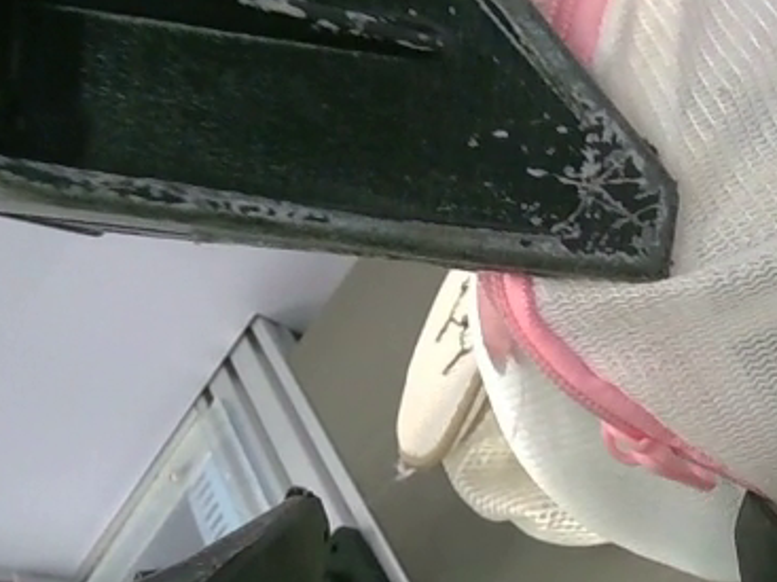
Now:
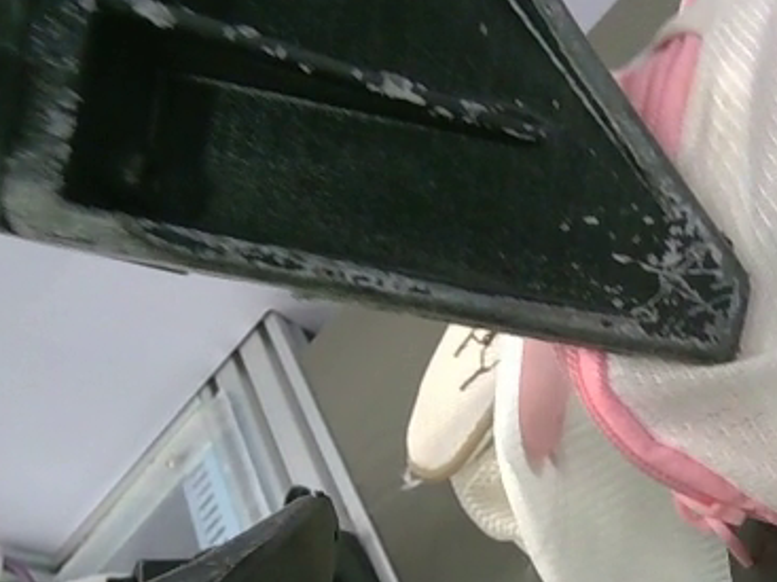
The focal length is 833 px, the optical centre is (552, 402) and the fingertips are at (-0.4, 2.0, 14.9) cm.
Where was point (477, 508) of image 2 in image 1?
[470, 491]
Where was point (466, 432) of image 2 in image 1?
[450, 415]
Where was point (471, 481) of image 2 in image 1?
[462, 465]
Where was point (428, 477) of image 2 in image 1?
[420, 464]
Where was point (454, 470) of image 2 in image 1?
[443, 455]
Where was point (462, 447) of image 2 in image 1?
[447, 430]
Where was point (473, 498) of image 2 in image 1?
[465, 481]
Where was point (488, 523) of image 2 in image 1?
[482, 505]
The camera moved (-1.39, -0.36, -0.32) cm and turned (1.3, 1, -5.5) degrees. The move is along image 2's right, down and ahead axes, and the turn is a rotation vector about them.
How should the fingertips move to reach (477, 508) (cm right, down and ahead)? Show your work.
Match in image 1: (470, 491)
Lens distortion: small
Without the rotation = (470, 491) rotated by (-1.3, -1, 5.5) degrees = (446, 501)
Disparity in x = 446 - 477 = -31 px
Pixels from centre = 446 - 552 = -106 px
Depth = (focal length * move right - pixels from centre * move ahead) / disparity = (833 * (-1.39) - (-106) * (-0.32)) / (-31) = (-1157.87 - 33.92) / (-31) = -1191.79 / (-31) = 38.4 cm
Right of the camera = (x - centre x) * depth / focal length = (477 - 552) * 38.4 / 833 = -3.5 cm
Down from the camera = (y - centre y) * depth / focal length = (508 - 402) * 38.4 / 833 = 4.9 cm
Offset = (right, down, depth) - fingertips = (-3.5, 4.9, 38.4) - (-0.4, 2.0, 14.9) = (-3.1, 2.9, 23.5) cm
Between the fingers? no
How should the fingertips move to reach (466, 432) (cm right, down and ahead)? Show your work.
Match in image 1: (450, 415)
Lens distortion: small
Without the rotation = (450, 415) rotated by (-1.3, -1, 5.5) degrees = (433, 423)
Disparity in x = 433 - 466 = -33 px
Pixels from centre = 433 - 552 = -119 px
Depth = (focal length * move right - pixels from centre * move ahead) / disparity = (833 * (-1.39) - (-119) * (-0.32)) / (-33) = (-1157.87 - 38.08) / (-33) = -1195.95 / (-33) = 36.2 cm
Right of the camera = (x - centre x) * depth / focal length = (466 - 552) * 36.2 / 833 = -3.7 cm
Down from the camera = (y - centre y) * depth / focal length = (432 - 402) * 36.2 / 833 = 1.3 cm
Offset = (right, down, depth) - fingertips = (-3.7, 1.3, 36.2) - (-0.4, 2.0, 14.9) = (-3.3, -0.7, 21.3) cm
Between the fingers? no
